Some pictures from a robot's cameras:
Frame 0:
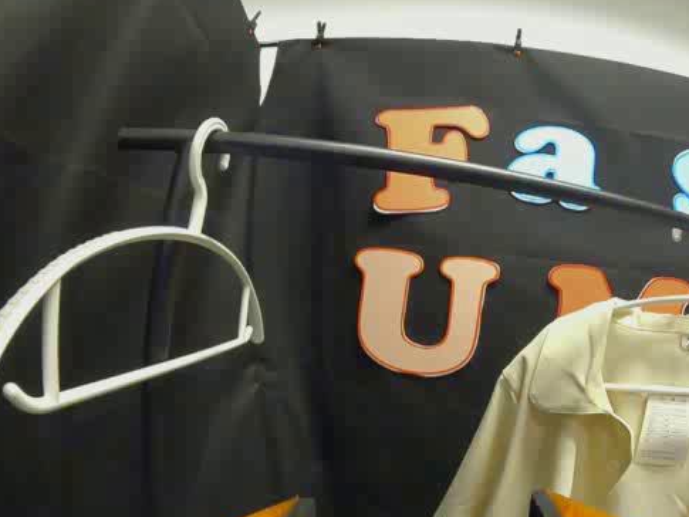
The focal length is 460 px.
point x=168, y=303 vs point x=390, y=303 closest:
Point x=168, y=303.
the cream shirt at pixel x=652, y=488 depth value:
0.295 m.
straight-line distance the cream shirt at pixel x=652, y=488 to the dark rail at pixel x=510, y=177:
0.352 m.
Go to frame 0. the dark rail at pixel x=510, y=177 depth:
0.333 m.
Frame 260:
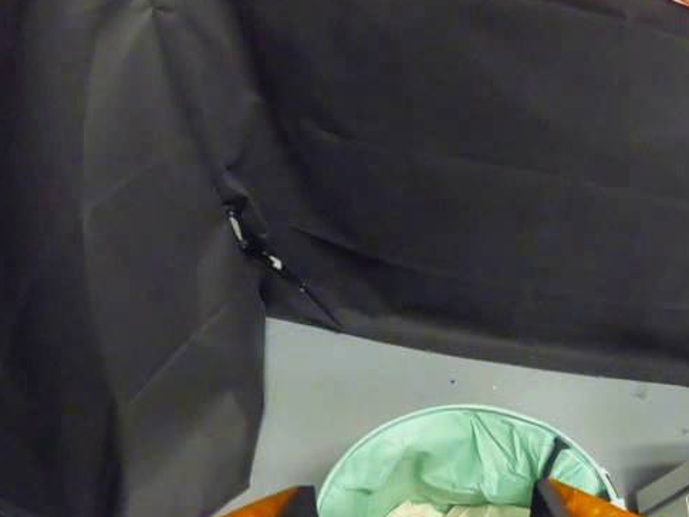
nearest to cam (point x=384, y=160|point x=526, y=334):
Point x=384, y=160.
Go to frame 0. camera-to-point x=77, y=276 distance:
0.578 m.
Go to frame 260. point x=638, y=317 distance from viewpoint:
0.905 m.
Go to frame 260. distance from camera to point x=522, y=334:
1.034 m.
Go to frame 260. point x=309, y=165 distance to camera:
0.843 m.
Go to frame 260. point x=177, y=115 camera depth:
0.756 m.
